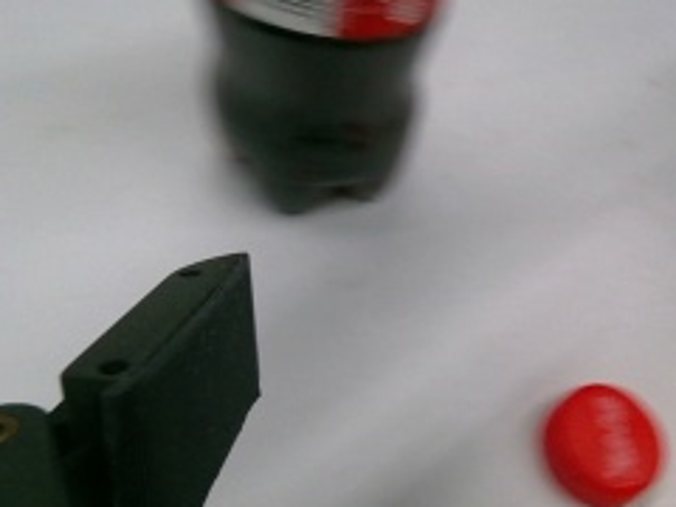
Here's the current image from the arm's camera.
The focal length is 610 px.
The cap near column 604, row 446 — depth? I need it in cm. 14.6 centimeters.
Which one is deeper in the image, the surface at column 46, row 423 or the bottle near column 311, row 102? The bottle near column 311, row 102.
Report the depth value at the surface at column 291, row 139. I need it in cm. 17.1 centimeters.
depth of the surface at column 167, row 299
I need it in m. 0.089 meters.
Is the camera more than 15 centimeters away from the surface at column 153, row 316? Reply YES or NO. NO.
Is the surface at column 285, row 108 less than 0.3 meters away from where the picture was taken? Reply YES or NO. YES.
